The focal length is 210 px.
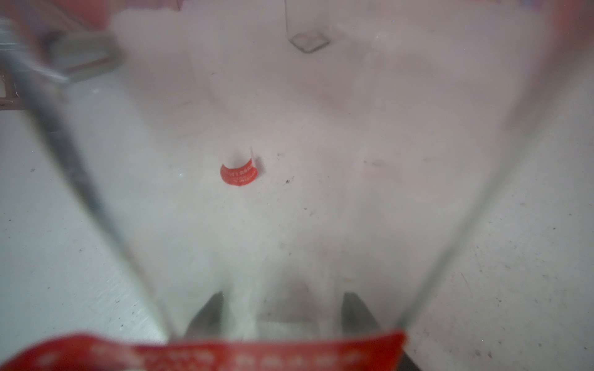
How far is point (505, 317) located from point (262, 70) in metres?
0.320

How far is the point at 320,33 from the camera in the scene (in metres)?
0.322

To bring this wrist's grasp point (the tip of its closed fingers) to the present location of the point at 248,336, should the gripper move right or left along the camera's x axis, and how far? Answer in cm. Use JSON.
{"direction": "left", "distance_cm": 2.5}

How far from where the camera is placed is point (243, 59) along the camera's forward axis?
0.304 meters

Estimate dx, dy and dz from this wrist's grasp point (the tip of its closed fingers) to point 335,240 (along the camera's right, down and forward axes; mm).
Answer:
(37, -11, 64)

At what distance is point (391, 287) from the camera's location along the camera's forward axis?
140 mm

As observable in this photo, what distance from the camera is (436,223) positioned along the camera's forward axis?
159mm

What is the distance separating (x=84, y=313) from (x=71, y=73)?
345 mm

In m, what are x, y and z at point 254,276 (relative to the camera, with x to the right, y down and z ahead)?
(-0.024, 0.062, 0.151)

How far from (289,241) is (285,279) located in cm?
2.6

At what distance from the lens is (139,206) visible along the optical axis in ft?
0.626

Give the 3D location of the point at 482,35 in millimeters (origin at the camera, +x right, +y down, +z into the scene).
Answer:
(266, -189, 282)

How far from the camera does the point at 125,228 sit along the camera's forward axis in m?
0.181

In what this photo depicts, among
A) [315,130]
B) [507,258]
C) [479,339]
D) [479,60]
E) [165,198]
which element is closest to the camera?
[479,339]

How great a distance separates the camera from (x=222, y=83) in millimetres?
278

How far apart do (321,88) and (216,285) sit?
227 millimetres

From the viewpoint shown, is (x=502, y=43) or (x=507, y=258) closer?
(x=507, y=258)

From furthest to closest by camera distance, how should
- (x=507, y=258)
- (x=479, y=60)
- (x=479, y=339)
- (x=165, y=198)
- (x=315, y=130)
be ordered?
(x=479, y=60)
(x=315, y=130)
(x=165, y=198)
(x=507, y=258)
(x=479, y=339)

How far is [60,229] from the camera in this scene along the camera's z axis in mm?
187

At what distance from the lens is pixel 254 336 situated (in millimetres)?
133

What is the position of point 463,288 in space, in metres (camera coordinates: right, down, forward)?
(0.116, 0.063, 0.136)

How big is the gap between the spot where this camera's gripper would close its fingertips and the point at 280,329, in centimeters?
5.2

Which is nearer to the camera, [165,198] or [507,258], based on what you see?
[507,258]

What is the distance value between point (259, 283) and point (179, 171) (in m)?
0.131

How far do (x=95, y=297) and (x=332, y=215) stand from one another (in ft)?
0.616

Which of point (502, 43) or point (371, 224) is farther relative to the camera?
point (502, 43)

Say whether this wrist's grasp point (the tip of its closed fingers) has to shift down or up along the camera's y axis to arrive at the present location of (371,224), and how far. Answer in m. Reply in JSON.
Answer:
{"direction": "up", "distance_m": 0.022}
